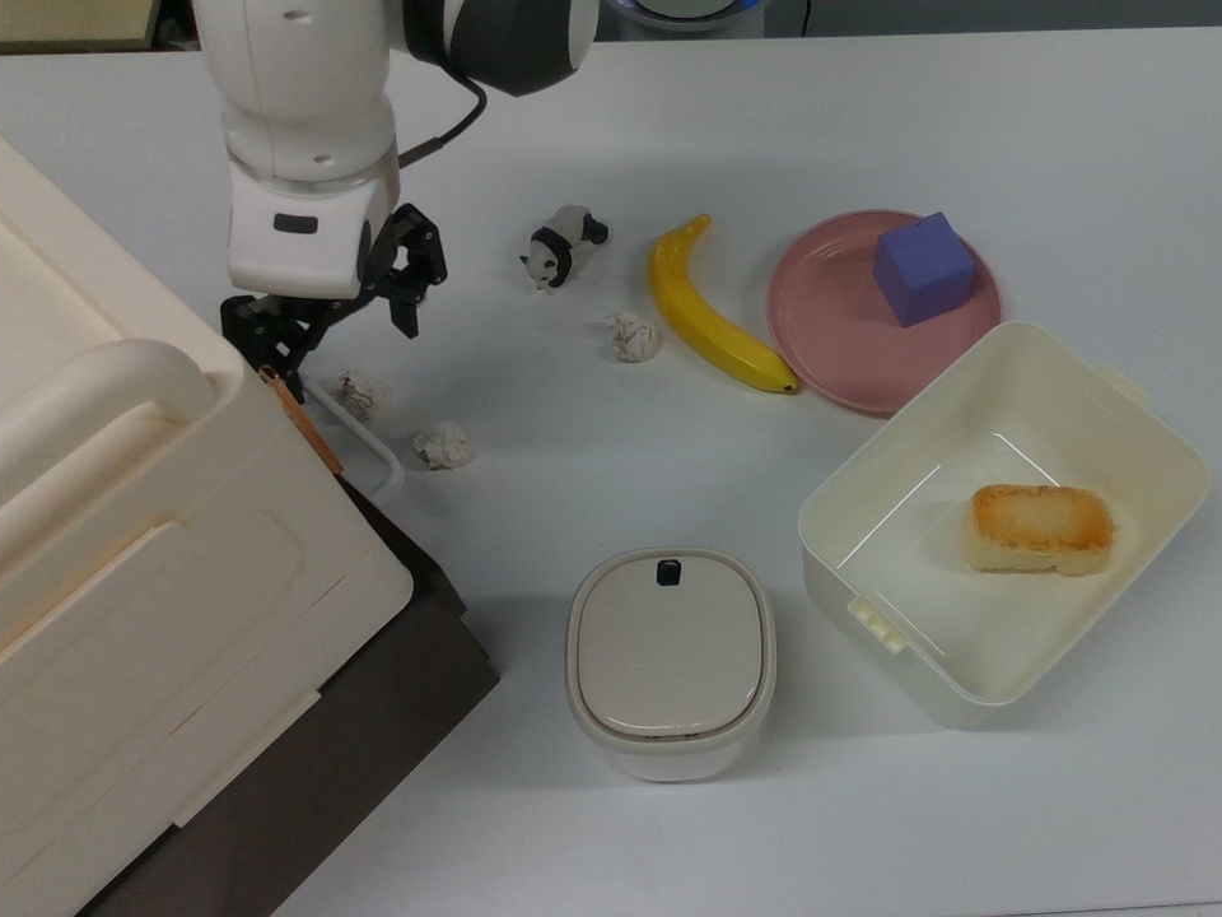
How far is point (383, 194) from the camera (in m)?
0.62
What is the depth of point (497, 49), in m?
0.59
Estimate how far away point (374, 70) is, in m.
0.56
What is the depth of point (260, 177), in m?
0.59
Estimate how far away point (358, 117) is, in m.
0.57
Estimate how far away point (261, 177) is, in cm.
58.9
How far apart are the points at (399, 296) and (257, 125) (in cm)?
20.2
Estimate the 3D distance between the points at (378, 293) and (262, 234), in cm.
14.6
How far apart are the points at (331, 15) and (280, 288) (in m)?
0.15
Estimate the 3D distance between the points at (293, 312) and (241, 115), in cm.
16.0
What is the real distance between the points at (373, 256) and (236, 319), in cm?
9.2
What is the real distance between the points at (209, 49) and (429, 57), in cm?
12.1
